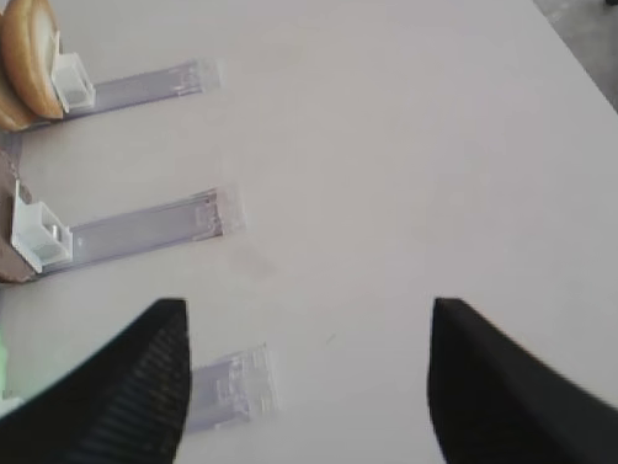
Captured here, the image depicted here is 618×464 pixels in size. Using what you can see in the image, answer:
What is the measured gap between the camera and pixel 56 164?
460 millimetres

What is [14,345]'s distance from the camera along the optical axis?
0.375 metres

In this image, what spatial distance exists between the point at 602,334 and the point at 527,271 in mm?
52

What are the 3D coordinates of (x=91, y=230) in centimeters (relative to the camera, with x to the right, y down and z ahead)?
(-15.0, -0.1, 41.8)

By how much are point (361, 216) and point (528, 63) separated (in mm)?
191

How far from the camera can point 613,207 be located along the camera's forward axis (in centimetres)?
38.2

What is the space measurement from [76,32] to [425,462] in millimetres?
474

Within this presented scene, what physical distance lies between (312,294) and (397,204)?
8.7cm

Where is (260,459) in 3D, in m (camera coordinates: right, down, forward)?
(-0.025, 0.119, 0.320)

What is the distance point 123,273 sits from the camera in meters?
0.396

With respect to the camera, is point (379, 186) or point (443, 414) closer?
point (443, 414)

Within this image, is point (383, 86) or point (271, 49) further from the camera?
point (271, 49)

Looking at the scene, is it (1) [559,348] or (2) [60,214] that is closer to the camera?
(1) [559,348]

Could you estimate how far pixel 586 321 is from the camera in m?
0.342

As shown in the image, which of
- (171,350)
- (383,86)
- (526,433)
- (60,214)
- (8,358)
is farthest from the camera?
(383,86)

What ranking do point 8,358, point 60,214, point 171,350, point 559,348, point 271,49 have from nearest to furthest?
1. point 171,350
2. point 559,348
3. point 8,358
4. point 60,214
5. point 271,49

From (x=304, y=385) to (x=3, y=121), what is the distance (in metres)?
0.291

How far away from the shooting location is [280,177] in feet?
1.402

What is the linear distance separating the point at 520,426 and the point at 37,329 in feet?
1.189

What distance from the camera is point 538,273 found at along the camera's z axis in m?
0.362

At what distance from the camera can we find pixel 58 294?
393 millimetres

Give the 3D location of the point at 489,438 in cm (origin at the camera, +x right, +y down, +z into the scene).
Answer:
(2.6, 3.0, 8.9)

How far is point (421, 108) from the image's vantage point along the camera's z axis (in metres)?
0.450
